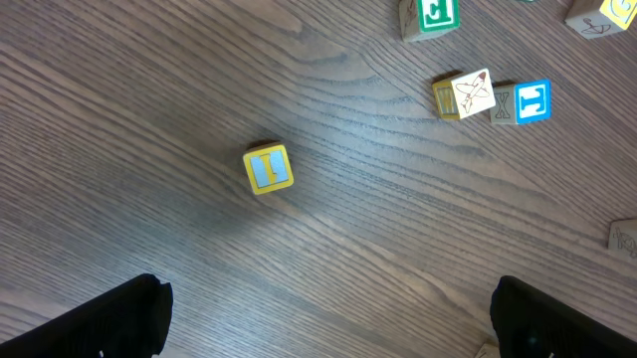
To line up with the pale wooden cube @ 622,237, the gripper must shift right.
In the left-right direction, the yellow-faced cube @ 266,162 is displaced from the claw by thirty-seven millimetres left.
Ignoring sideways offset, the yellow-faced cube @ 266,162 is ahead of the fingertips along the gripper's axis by one hundred thirty-five millimetres.
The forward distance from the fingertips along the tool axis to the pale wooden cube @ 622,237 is one hundred seventy-eight millimetres.
